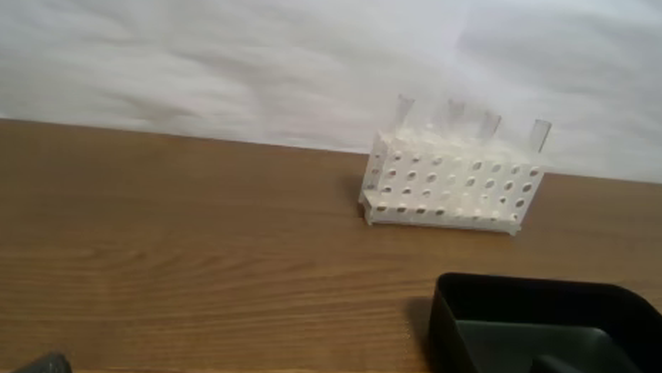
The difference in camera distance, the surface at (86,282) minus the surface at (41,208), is -70 mm.
